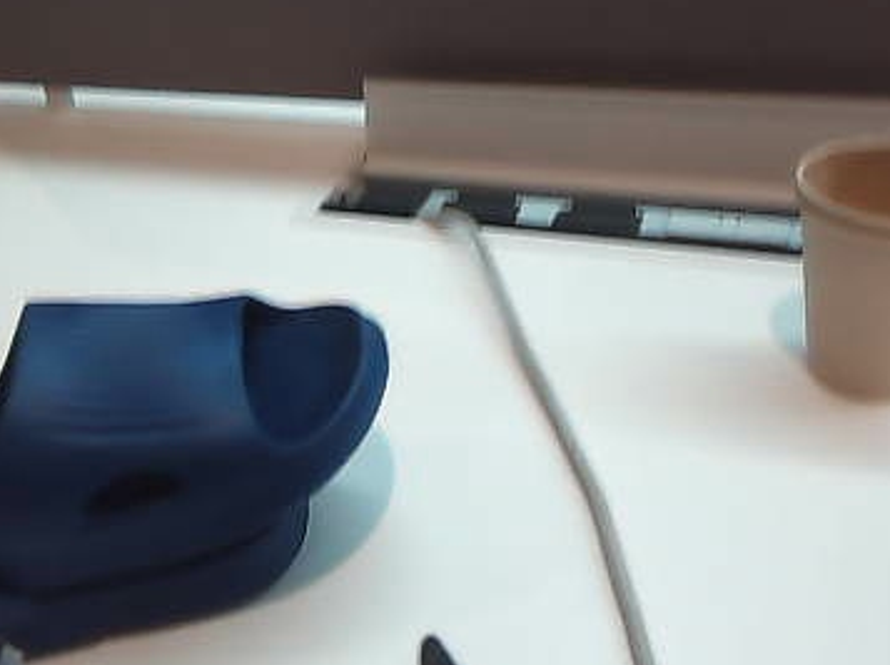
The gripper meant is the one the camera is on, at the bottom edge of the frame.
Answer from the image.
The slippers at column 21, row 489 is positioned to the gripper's left.
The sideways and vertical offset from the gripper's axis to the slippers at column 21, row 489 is 0.107 m to the left and 0.221 m down.
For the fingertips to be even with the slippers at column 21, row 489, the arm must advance 0.241 m.
